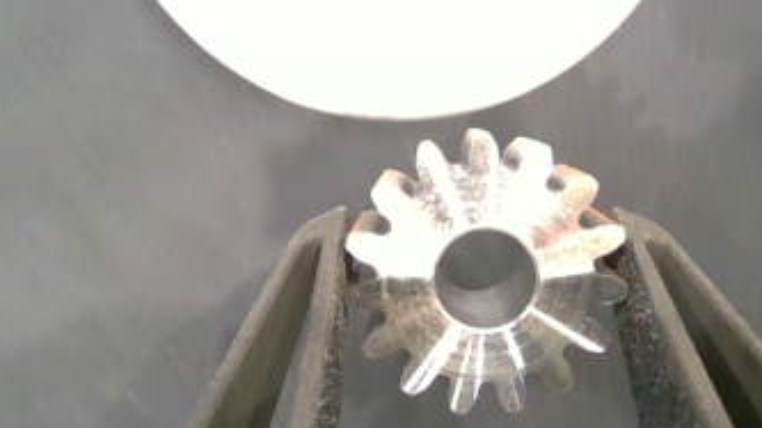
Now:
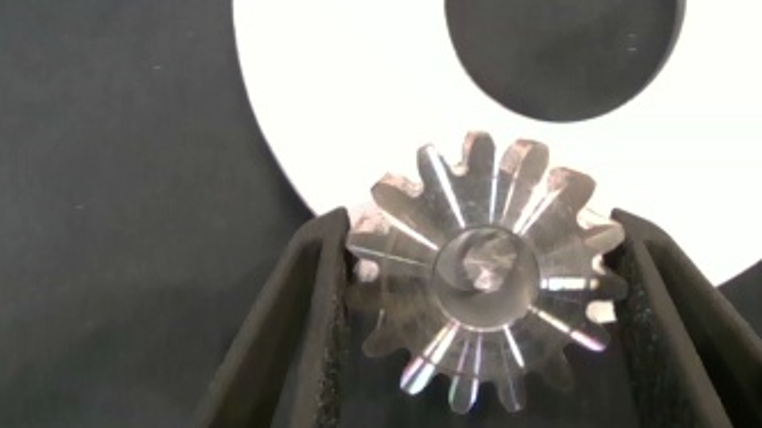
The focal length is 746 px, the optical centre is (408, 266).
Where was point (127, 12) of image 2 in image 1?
out of view
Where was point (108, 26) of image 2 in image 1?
out of view
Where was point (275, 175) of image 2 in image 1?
out of view
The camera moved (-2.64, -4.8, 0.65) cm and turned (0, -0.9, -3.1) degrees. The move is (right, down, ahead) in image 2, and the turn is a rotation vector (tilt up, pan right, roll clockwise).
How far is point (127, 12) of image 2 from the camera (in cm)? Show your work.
In image 1: out of view, so can't triangulate
Estimated depth: about 16.5 cm
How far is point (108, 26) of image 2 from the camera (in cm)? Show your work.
In image 1: out of view, so can't triangulate
Estimated depth: about 16.6 cm
